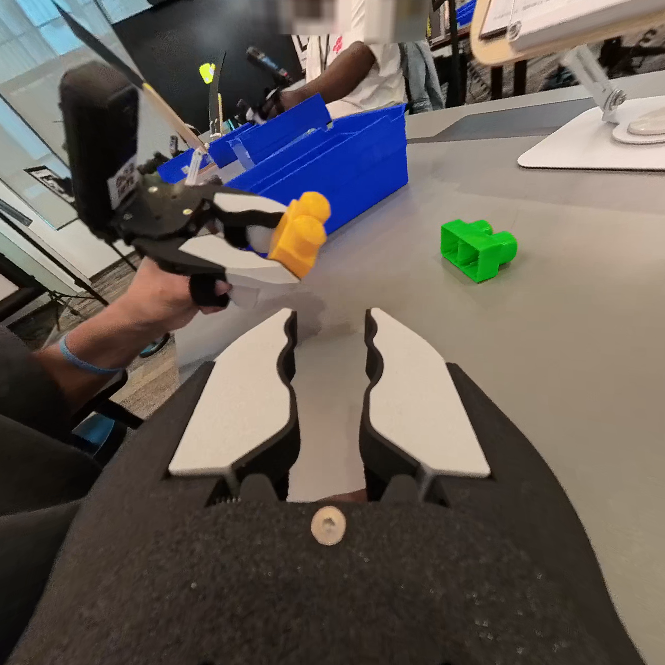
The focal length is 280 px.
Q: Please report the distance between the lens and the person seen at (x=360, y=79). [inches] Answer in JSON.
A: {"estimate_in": 38.3}
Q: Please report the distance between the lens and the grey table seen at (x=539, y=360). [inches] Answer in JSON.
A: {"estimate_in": 7.1}
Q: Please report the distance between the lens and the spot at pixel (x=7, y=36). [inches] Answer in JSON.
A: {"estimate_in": 121.2}
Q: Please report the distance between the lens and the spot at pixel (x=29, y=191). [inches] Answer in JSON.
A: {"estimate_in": 145.1}
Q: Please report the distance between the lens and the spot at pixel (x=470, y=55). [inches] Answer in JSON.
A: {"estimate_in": 125.8}
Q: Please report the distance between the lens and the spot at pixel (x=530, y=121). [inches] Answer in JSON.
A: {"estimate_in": 17.3}
